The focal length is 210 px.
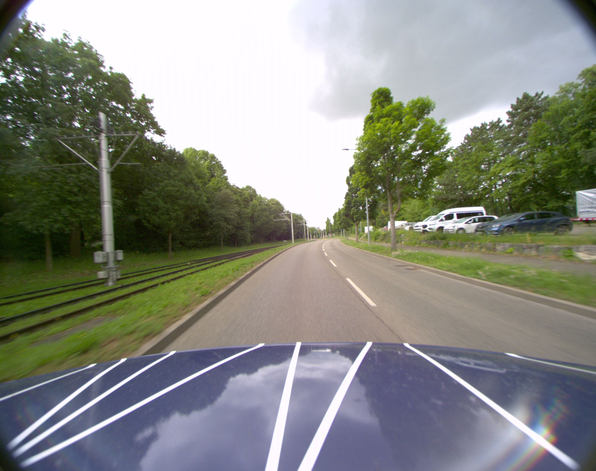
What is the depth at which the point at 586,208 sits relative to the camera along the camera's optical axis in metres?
17.1

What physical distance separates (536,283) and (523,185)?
3119cm

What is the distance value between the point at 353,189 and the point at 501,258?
19284mm

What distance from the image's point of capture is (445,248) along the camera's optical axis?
46.1ft

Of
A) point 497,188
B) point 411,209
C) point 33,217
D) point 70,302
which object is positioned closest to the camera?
point 70,302

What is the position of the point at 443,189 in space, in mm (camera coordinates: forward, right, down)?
(36196, 25023, -8358)

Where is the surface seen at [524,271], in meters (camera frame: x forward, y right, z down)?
(6.84, 7.37, 1.09)

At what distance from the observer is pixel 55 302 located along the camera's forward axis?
7.73 m

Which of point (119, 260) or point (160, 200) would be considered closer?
point (119, 260)

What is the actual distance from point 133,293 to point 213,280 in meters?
3.61

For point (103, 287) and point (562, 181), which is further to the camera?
point (562, 181)

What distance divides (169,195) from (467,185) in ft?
123

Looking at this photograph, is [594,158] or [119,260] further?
[594,158]

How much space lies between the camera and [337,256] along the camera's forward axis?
16639 mm

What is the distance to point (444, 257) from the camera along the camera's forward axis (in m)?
11.0

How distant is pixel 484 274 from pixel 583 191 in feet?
84.7

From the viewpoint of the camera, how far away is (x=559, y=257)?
25.0 ft

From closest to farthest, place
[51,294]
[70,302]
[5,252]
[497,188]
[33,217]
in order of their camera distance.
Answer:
[70,302]
[51,294]
[33,217]
[5,252]
[497,188]

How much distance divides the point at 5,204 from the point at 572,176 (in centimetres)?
4958

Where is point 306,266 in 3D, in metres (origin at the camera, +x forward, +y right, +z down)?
(11.81, 0.40, 1.63)

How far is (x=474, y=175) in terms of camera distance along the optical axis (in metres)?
29.3

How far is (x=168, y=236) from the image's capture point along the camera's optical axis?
70.3 feet

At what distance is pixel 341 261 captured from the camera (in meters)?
13.7
